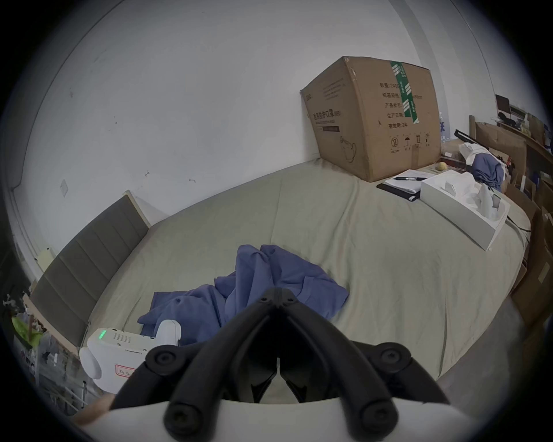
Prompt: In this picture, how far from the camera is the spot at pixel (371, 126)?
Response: around 46.9 cm

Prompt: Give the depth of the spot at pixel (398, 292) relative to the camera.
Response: around 22.1 cm

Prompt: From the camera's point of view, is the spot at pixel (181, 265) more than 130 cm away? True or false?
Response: false

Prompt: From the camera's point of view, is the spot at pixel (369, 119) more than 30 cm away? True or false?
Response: true

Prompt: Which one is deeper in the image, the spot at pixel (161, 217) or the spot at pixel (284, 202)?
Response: the spot at pixel (161, 217)

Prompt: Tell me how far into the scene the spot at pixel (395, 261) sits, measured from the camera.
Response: around 27.3 cm

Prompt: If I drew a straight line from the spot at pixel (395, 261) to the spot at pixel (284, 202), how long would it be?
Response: around 45.6 cm

